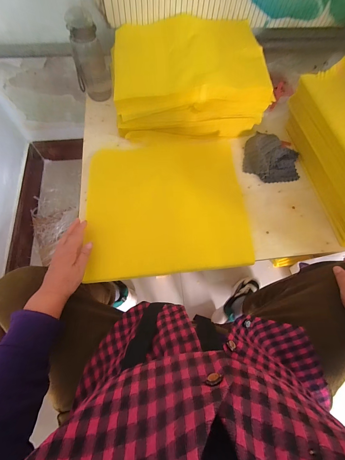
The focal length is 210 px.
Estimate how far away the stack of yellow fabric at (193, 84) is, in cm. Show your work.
Edges: (113, 84), (272, 84)
Real size ≈ 42.0 cm
Size in the image = 272 − 113 = 159 px
Distance = focal length × real size ÷ size in the image = 210 × 42.0 ÷ 159 = 55.5 cm
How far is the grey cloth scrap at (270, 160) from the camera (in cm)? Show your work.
Edges: (243, 156), (298, 156)
Real size ≈ 14.1 cm
Size in the image = 298 − 243 = 55 px
Distance = focal length × real size ÷ size in the image = 210 × 14.1 ÷ 55 = 53.8 cm
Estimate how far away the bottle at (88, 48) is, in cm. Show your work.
Edges: (77, 5), (99, 101)
Real size ≈ 26.3 cm
Size in the image = √((99 − 77)² + (101 − 5)²) = 98 px
Distance = focal length × real size ÷ size in the image = 210 × 26.3 ÷ 98 = 56.4 cm
